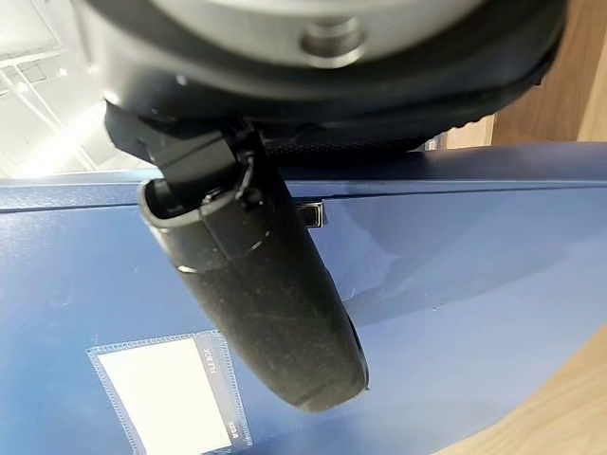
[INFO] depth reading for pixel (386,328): 11.2 centimeters
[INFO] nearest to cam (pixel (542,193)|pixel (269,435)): pixel (542,193)
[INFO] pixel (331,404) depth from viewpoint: 7.2 centimeters
